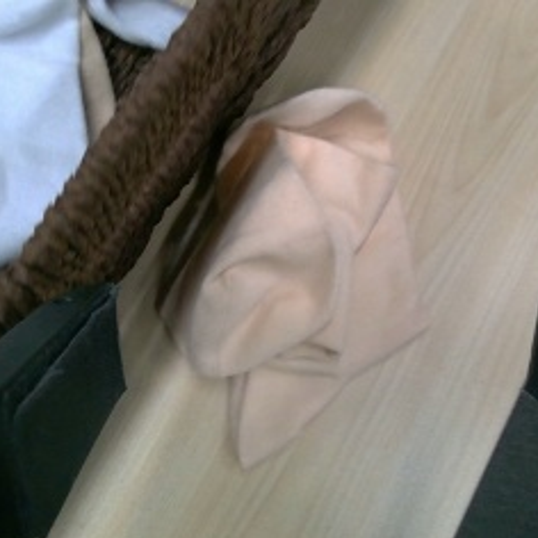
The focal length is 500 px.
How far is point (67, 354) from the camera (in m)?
0.074
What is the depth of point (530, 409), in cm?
29.0
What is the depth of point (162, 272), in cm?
20.4
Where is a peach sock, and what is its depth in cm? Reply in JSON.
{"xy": [297, 274], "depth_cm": 20.8}
